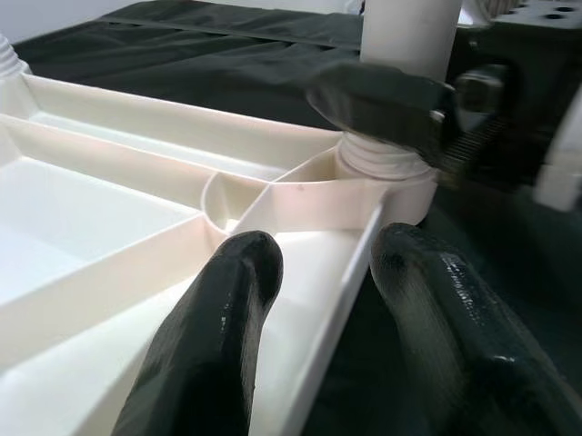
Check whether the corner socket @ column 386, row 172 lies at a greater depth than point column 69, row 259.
Nope.
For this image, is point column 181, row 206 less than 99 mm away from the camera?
Nope.
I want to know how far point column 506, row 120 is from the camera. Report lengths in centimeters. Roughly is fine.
That's 12 cm.
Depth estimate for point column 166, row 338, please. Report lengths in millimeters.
That's 62 mm.
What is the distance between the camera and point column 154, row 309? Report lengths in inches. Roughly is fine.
Point column 154, row 309 sits about 6 in away.
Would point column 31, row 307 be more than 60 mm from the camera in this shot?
Yep.
